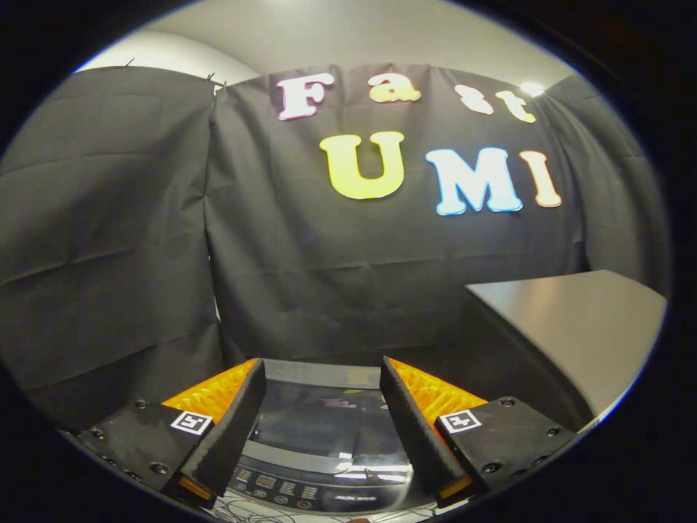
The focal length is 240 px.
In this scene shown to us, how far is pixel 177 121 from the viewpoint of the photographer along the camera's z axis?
2.007 ft

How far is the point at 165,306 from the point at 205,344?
0.209 metres

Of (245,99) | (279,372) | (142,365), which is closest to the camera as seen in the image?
(279,372)

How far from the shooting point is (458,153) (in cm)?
78.9

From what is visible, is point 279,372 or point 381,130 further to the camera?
point 381,130

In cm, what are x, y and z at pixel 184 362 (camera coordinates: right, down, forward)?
(-54.4, 38.6, 59.0)

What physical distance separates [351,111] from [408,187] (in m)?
0.454

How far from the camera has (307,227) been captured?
852mm

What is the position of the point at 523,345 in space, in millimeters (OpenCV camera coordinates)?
(199, 102, 195)

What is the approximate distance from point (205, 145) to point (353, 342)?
3.673 feet

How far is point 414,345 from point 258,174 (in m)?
0.984

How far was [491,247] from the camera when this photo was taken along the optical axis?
32.14 inches

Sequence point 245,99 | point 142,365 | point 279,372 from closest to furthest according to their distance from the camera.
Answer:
1. point 279,372
2. point 142,365
3. point 245,99

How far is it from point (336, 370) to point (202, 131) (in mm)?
1124

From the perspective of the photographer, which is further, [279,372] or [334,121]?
[334,121]

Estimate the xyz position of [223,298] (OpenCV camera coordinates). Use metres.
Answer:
(-0.451, 0.151, 0.773)

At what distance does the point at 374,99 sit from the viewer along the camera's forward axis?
2.624 ft

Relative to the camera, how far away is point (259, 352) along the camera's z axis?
81.7 cm

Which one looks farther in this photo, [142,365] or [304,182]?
[304,182]

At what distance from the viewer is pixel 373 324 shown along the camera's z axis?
0.886 meters

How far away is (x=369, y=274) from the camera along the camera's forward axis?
87.9cm

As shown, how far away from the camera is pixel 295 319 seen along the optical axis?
0.854 m

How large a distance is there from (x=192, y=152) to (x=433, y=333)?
128.7 cm
